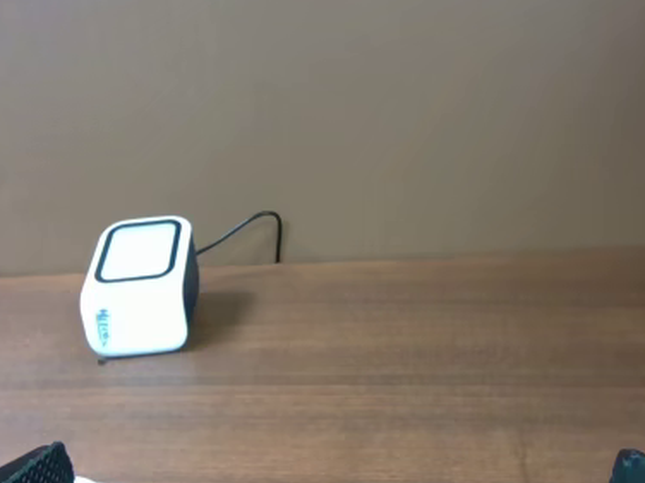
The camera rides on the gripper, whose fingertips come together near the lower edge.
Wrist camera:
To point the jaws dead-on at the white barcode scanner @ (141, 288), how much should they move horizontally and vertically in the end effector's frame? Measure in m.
It's 0.171 m left and 0.139 m down in the gripper's frame.
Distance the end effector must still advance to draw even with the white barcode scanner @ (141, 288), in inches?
That'd be 13.8 in.
